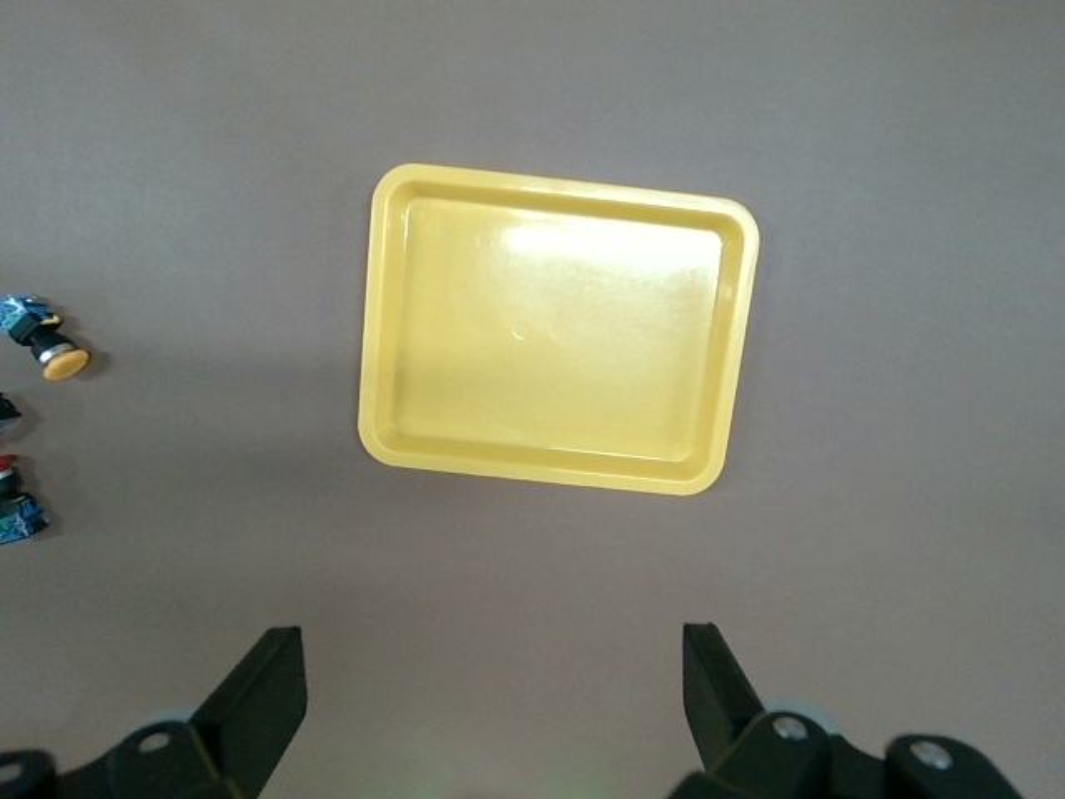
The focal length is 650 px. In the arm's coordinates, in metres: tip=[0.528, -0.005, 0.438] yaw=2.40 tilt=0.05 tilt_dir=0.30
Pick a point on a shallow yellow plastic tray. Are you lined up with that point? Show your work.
Shallow yellow plastic tray: at (556, 323)
Going straight down, the gripper lands at: (532, 391)
Offset right in the picture ≈ 0.023 m
Offset up in the picture ≈ 0.062 m
Picture right, in the arm's axes = (cos(yaw), sin(yaw)) = (cos(2.40), sin(2.40)) = (-0.737, 0.675)
Picture up, in the arm's axes = (-sin(yaw), cos(yaw)) = (-0.675, -0.737)
Move = offset right * picture right + offset up * picture up = 0.023 * (-0.737, 0.675) + 0.062 * (-0.675, -0.737) = (-0.059, -0.030) m
Goal = tip + move = (0.528, -0.005) + (-0.059, -0.030) = (0.469, -0.035) m
Length of the move = sqrt((-0.059)^2 + (-0.030)^2) = 0.066 m
Lined up (within 0.02 m)? 0.066 >= 0.02, so no
